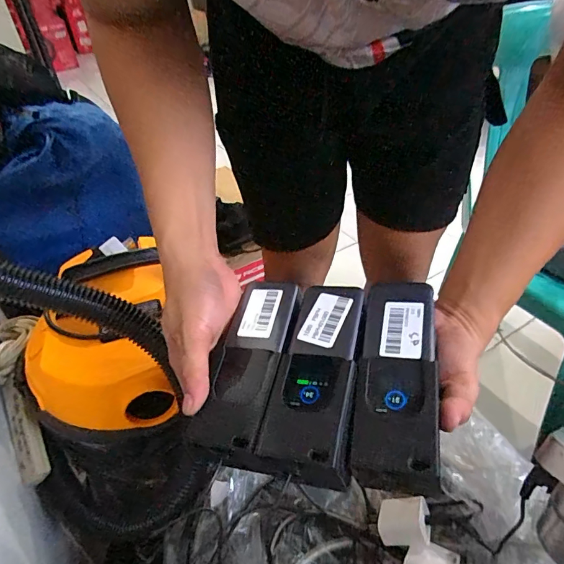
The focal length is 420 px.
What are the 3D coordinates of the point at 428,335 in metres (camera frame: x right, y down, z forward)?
(0.112, 0.041, 0.320)

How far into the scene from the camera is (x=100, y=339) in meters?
0.506

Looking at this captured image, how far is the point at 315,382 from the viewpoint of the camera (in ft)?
1.027

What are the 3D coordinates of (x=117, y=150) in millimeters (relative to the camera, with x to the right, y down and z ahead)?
(-339, -270, 856)

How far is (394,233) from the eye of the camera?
0.610m

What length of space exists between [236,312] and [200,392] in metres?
0.085

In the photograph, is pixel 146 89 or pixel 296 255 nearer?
pixel 146 89

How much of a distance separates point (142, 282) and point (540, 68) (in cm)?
81.9

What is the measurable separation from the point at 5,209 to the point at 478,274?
77.3 centimetres

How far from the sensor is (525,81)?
2.612 ft

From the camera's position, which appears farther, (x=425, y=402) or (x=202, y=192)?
(x=202, y=192)

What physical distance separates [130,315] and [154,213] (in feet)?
0.713

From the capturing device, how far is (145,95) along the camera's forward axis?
355mm

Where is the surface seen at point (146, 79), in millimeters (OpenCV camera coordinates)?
(-115, -171, 353)

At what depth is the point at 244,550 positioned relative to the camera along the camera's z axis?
0.423 meters

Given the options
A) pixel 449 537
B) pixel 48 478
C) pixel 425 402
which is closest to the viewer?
pixel 425 402

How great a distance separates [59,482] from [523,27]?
1084 millimetres

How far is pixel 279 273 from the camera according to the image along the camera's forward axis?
645 millimetres

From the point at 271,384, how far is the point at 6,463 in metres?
0.463

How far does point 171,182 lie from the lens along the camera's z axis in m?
0.360

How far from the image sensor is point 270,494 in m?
0.457

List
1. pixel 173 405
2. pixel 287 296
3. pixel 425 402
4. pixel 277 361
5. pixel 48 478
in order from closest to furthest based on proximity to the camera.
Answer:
pixel 425 402 < pixel 277 361 < pixel 287 296 < pixel 173 405 < pixel 48 478

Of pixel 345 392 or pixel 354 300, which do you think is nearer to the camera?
pixel 345 392
